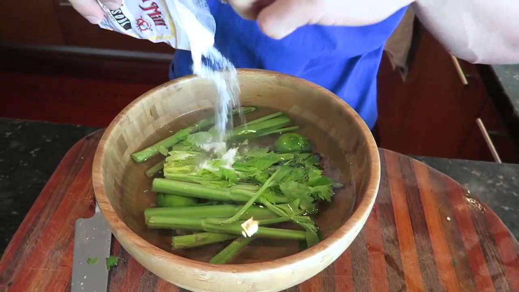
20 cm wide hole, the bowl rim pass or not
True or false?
False.
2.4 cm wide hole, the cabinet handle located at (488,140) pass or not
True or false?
True.
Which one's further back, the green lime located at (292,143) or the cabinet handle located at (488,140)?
The cabinet handle.
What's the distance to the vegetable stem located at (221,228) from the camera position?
81.1 cm.
